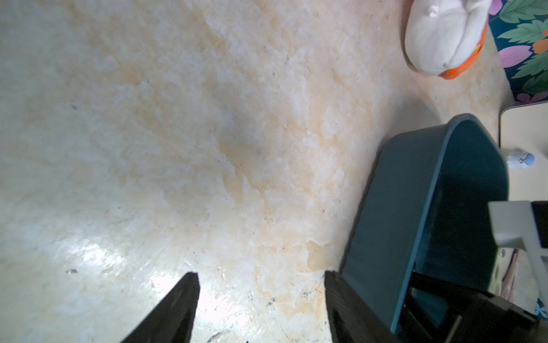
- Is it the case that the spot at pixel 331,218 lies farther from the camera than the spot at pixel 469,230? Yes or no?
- No
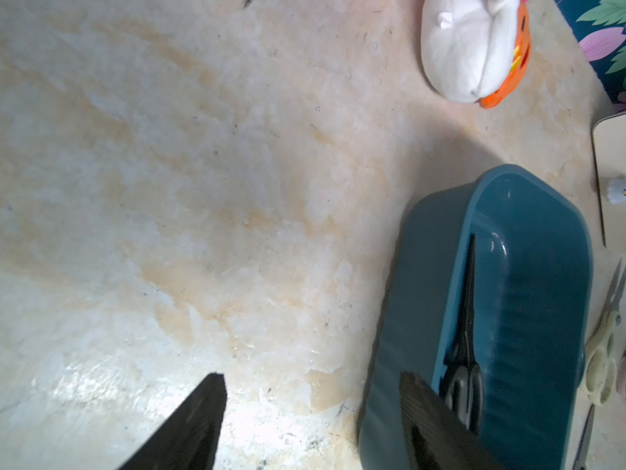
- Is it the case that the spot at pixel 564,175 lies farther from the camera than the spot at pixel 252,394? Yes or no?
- Yes
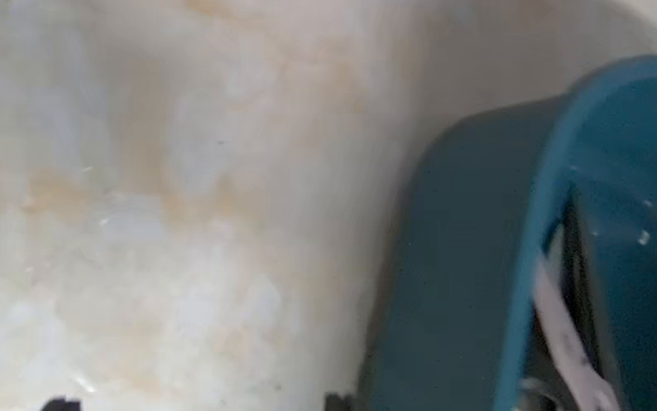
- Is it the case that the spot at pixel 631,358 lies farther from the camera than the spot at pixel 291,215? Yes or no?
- Yes
